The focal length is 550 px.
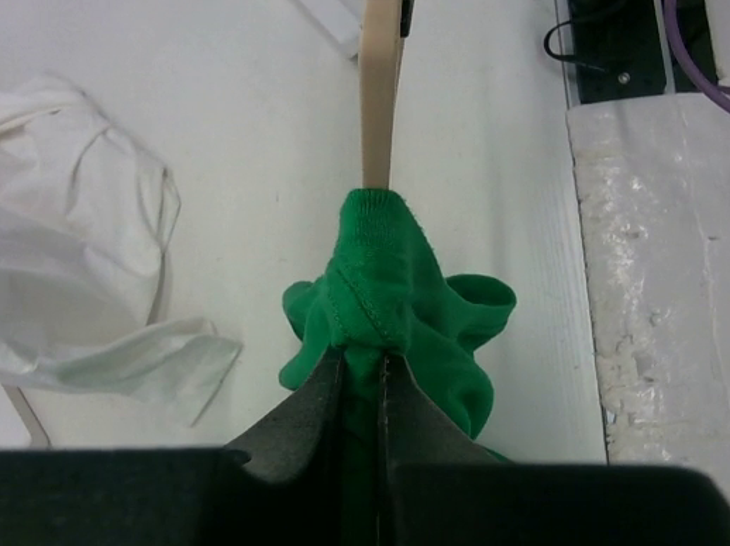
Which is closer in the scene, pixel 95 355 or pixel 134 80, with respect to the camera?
pixel 95 355

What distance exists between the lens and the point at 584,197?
0.459 metres

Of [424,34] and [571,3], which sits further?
[424,34]

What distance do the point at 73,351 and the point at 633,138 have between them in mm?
463

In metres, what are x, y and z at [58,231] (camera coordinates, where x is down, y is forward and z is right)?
(-0.039, 0.530, -0.288)

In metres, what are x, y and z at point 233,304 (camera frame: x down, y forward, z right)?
(0.030, 0.521, -0.123)

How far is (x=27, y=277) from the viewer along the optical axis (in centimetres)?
39.8

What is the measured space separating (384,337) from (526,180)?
0.390m

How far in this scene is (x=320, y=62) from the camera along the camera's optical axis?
55.6 centimetres

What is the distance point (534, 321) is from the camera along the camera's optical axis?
1.478ft

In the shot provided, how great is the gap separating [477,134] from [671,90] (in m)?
0.168

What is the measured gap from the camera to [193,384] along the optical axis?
49.3cm

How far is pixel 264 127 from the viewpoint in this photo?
1.823 ft

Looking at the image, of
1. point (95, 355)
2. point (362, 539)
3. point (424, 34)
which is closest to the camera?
point (362, 539)

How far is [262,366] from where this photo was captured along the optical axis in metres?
0.501

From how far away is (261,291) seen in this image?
20.37 inches

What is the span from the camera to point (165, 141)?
0.580 m

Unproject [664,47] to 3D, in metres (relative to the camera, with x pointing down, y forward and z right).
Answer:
(-0.197, 0.465, 0.260)

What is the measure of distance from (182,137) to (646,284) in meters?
0.464

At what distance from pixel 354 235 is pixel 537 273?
358mm

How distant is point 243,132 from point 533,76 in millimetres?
286

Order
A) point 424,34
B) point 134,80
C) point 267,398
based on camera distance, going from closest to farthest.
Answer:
point 267,398
point 424,34
point 134,80

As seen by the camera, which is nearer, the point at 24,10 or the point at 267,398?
the point at 267,398
